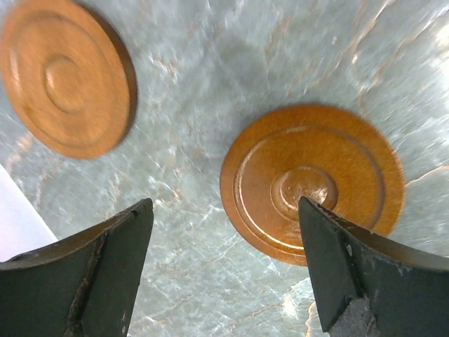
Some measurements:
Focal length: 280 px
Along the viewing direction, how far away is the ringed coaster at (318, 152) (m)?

0.159

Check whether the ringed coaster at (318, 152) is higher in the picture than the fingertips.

yes

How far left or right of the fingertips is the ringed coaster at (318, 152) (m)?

0.054 right

